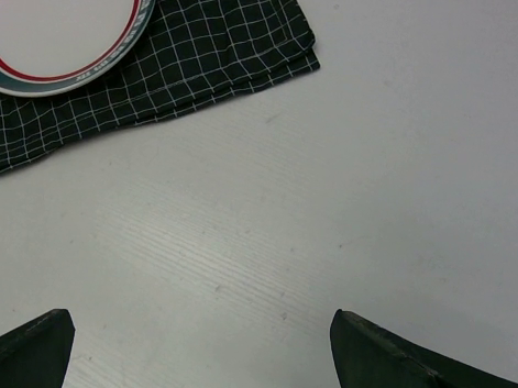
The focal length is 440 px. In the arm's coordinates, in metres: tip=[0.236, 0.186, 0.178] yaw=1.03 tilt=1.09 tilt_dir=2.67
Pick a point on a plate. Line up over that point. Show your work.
Plate: at (50, 29)
Where the gripper would land: (238, 339)
Offset right in the picture ≈ -0.166 m
Offset up in the picture ≈ 0.285 m
Picture right, in the arm's axes = (cos(yaw), sin(yaw)) = (cos(1.03), sin(1.03)) = (0.515, 0.857)
Picture up, in the arm's axes = (-sin(yaw), cos(yaw)) = (-0.857, 0.515)
Move = offset right × picture right + offset up × picture up = -0.166 × (0.515, 0.857) + 0.285 × (-0.857, 0.515) = (-0.330, 0.005) m
Goal = tip + move = (0.236, 0.186) + (-0.330, 0.005) = (-0.094, 0.191) m
Length of the move = √((-0.330)² + 0.005²) = 0.330 m
Lined up before the move (within 0.02 m)? 0.330 ≥ 0.02, so no
